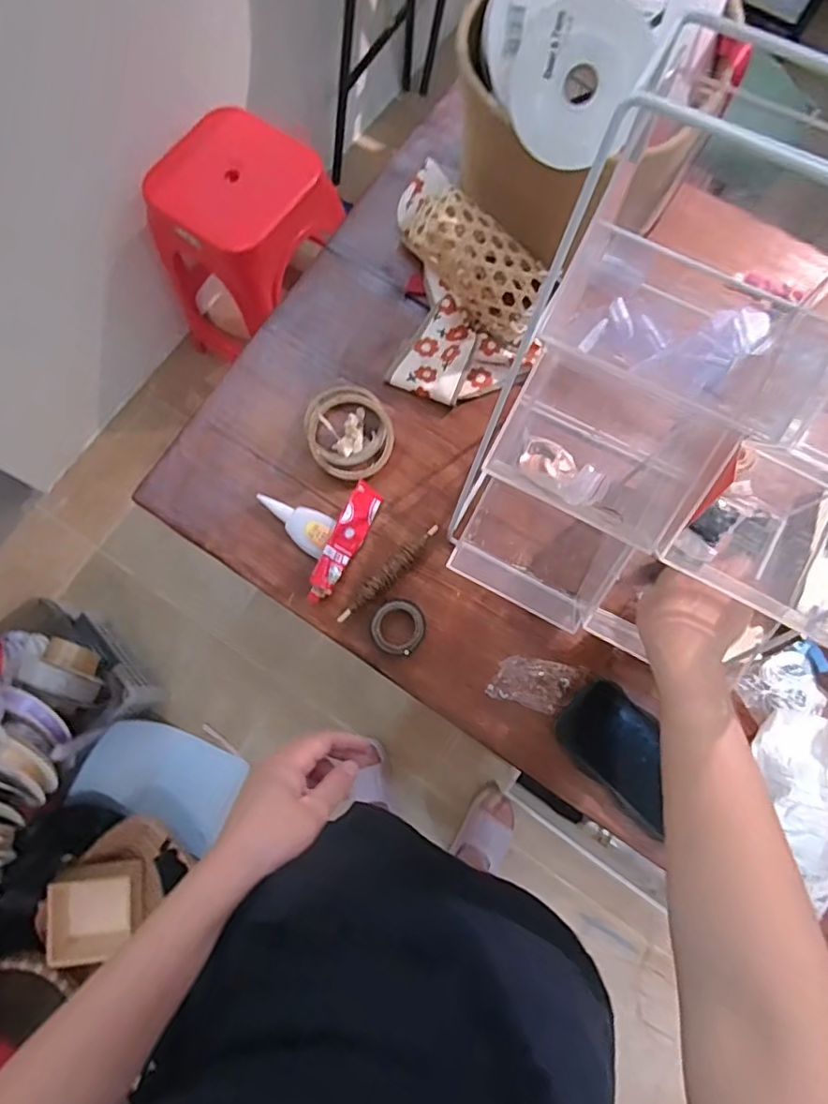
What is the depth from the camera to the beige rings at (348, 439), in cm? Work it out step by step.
Edge pixels: (348, 384), (348, 482)
True span across the view ≈ 10.4 cm
Span in pixels = 482 − 384 = 98 px
Focal length ≈ 580 px
Depth = focal length × true span ÷ span in pixels = 580 × 10.4 ÷ 98 = 61.6 cm
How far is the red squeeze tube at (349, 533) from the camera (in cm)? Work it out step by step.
Edge pixels: (371, 488), (314, 602)
True span across the view ≈ 13.0 cm
Span in pixels = √((371 − 314)² + (602 − 488)²) = 127 px
Depth = focal length × true span ÷ span in pixels = 580 × 13.0 ÷ 127 = 59.4 cm
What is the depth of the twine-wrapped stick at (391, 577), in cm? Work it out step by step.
Edge pixels: (337, 623), (438, 527)
True span across the view ≈ 14.0 cm
Span in pixels = √((438 − 337)² + (623 − 527)²) = 139 px
Depth = focal length × true span ÷ span in pixels = 580 × 14.0 ÷ 139 = 58.4 cm
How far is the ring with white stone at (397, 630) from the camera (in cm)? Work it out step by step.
Edge pixels: (398, 599), (398, 658)
True span across the view ≈ 5.9 cm
Span in pixels = 658 − 599 = 59 px
Depth = focal length × true span ÷ span in pixels = 580 × 5.9 ÷ 59 = 58.0 cm
